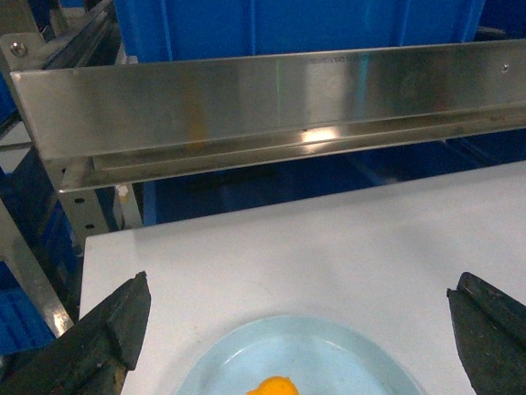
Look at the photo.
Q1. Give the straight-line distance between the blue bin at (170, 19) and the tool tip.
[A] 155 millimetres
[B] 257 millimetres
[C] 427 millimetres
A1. B

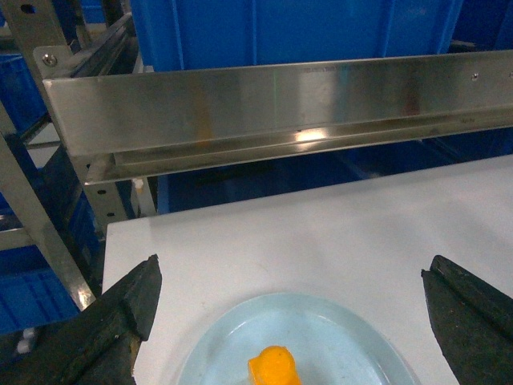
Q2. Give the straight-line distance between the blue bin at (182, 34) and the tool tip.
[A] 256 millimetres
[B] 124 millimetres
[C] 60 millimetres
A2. A

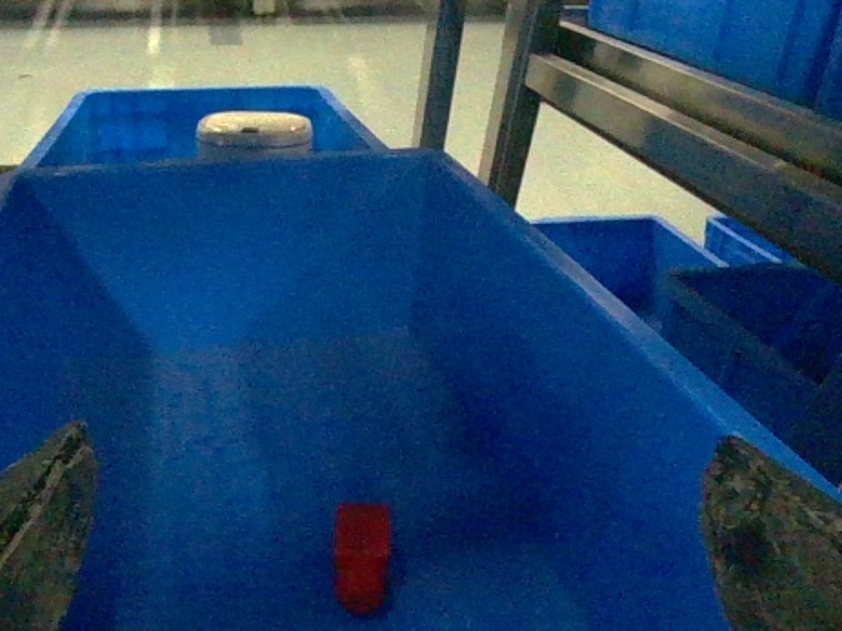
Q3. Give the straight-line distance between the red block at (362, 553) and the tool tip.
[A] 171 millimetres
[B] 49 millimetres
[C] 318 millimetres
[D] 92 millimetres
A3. C

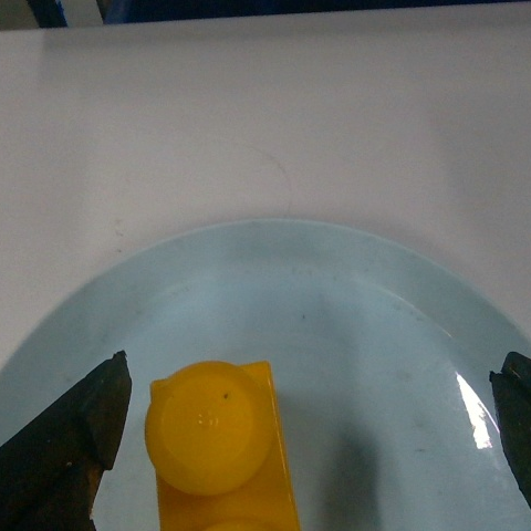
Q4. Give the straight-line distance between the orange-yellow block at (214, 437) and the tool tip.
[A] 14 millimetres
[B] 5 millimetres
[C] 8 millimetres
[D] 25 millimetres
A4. D

